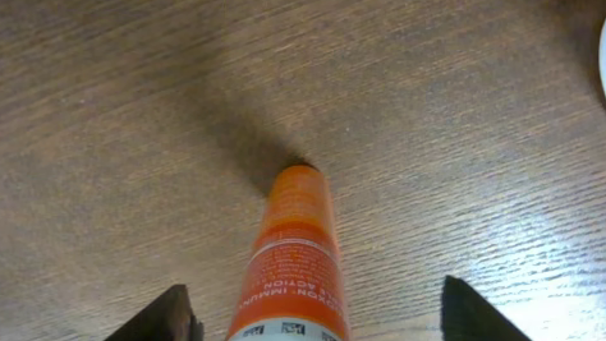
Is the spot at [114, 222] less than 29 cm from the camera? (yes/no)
Yes.
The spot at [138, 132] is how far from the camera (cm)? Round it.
19 cm.
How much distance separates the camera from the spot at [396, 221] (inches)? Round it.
8 in.
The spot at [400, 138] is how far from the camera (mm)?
192 mm.
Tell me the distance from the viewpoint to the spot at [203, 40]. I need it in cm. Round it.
18 cm.
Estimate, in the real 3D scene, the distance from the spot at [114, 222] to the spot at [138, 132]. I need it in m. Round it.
0.05 m.
